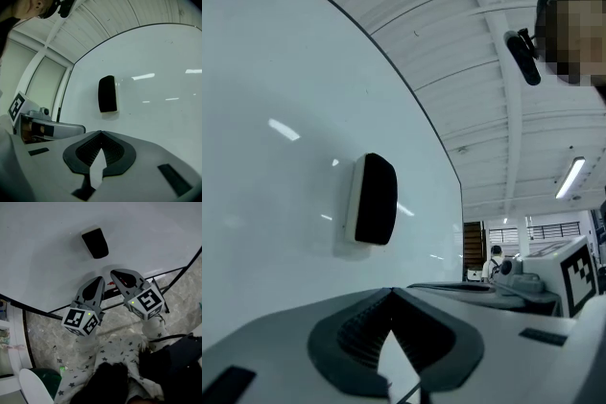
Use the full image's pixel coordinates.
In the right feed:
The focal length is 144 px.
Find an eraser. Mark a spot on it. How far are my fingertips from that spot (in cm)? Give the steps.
Where the fingertips would meet: at (401, 286), depth ≈ 11.0 cm
Eraser: at (371, 199), depth ≈ 16.8 cm
Ahead = object depth − fingertip depth = 16.8 − 11.0 = 5.8 cm
Right of the fingertips ≈ -3.2 cm
Down from the fingertips ≈ -7.8 cm
Straight-line distance = √(ahead² + right² + down²) = √(5.8² + (-3.2)² + (-7.8)²) = 10.2 cm
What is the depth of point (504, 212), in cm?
335.7
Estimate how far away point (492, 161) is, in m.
2.053
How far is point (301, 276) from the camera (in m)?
0.120
